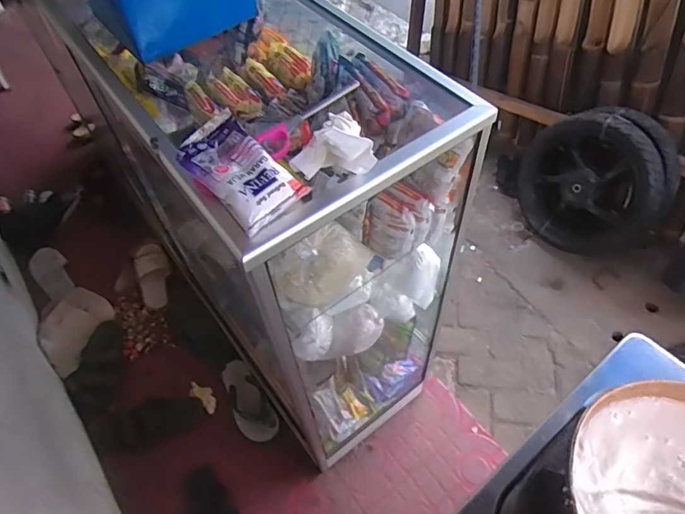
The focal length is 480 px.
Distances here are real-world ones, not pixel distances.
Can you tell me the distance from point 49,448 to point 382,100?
98.6 centimetres

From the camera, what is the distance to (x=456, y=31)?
1929mm

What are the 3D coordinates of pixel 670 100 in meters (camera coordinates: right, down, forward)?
(0.983, -0.470, 1.450)

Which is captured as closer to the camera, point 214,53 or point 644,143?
point 214,53

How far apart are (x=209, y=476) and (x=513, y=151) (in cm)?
158.9

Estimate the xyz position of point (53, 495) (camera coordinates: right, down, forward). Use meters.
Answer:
(-0.564, 0.466, 0.942)

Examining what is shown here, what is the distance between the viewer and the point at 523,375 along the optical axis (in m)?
1.45

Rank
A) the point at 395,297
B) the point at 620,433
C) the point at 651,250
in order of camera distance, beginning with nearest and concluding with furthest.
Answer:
1. the point at 620,433
2. the point at 395,297
3. the point at 651,250

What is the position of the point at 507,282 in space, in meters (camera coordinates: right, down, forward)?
(0.569, 0.086, 1.665)

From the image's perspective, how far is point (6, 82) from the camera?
178.3cm

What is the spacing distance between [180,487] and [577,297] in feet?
4.28

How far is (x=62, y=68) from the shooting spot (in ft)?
4.34

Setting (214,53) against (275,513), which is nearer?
(214,53)

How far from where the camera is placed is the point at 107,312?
150.9cm

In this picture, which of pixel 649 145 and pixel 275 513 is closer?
pixel 275 513

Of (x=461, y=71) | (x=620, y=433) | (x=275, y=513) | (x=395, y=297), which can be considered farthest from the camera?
(x=461, y=71)

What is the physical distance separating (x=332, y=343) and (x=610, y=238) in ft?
3.95

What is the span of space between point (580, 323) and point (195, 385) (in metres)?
1.19

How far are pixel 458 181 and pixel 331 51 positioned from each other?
0.987ft

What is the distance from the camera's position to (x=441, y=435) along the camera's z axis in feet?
4.17

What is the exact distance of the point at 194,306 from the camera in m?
1.50

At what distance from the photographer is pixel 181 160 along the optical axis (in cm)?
52.2

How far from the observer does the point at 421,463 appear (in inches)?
48.65
